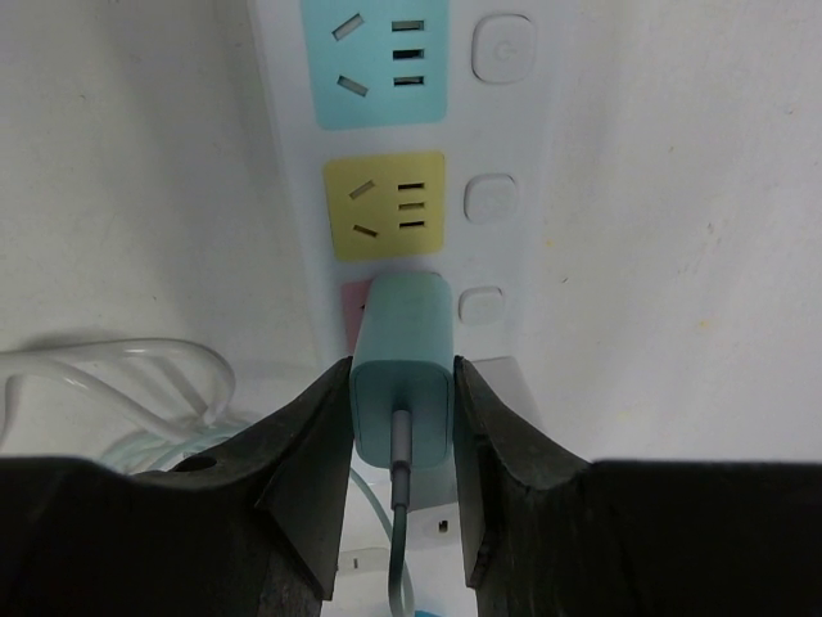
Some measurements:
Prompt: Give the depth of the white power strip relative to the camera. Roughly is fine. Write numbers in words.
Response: Sixteen centimetres.

